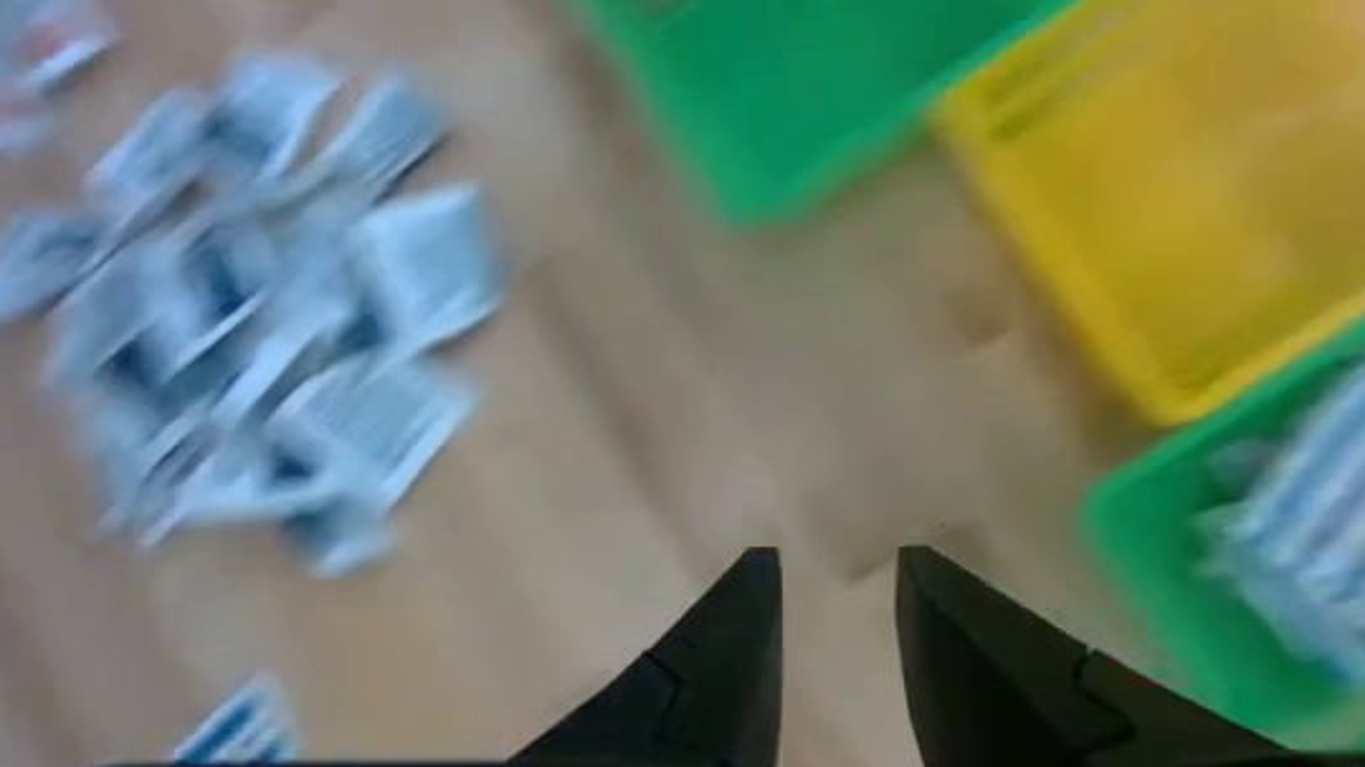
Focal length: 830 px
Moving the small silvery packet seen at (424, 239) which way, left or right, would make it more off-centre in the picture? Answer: left
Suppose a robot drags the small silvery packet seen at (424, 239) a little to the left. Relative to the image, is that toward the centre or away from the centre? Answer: away from the centre
